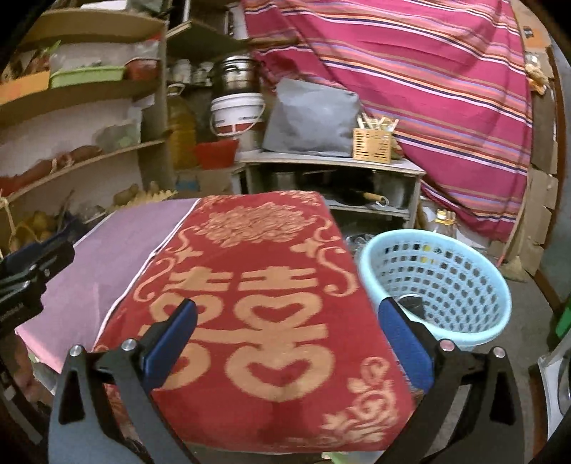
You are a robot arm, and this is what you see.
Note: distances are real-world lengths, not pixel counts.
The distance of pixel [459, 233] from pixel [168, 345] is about 163 centimeters.
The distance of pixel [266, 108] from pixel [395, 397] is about 131 centimeters.
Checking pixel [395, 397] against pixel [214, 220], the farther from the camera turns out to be pixel [214, 220].
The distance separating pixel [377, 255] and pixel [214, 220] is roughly 35 centimeters.
